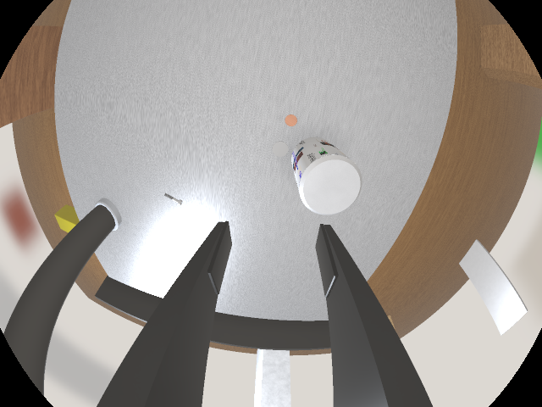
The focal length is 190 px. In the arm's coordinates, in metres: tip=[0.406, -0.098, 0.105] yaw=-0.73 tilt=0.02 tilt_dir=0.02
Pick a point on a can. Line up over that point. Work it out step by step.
Can: pixel (325, 176)
Going straight down, the gripper lands at: (274, 148)
Gap right in the image ≈ 0.053 m
Gap up in the image ≈ -0.001 m
Image right, in the arm's axes = (cos(yaw), sin(yaw)) = (cos(-0.73), sin(-0.73)) = (0.745, -0.667)
Image up, in the arm's axes = (-sin(yaw), cos(yaw)) = (0.667, 0.745)
Move = gap right × image right + gap up × image up = 0.053 × (0.745, -0.667) + (-0.001) × (0.667, 0.745) = (0.039, -0.036) m
Goal = tip + move = (0.406, -0.098) + (0.039, -0.036) = (0.445, -0.134) m
Length of the move = √(0.039² + (-0.036)²) = 0.053 m
Already lined up (within 0.02 m)? 0.053 ≥ 0.02, so no
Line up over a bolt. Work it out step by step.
Bolt: pixel (174, 199)
Going straight down, the gripper lands at: (274, 148)
Gap right in the image ≈ -0.188 m
Gap up in the image ≈ -0.092 m
Image right, in the arm's axes = (cos(yaw), sin(yaw)) = (cos(-0.73), sin(-0.73)) = (0.745, -0.667)
Image up, in the arm's axes = (-sin(yaw), cos(yaw)) = (0.667, 0.745)
Move = gap right × image right + gap up × image up = -0.188 × (0.745, -0.667) + (-0.092) × (0.667, 0.745) = (-0.201, 0.057) m
Goal = tip + move = (0.406, -0.098) + (-0.201, 0.057) = (0.205, -0.041) m
Length of the move = √((-0.201)² + 0.057²) = 0.209 m
Already lined up (within 0.02 m)? 0.209 ≥ 0.02, so no
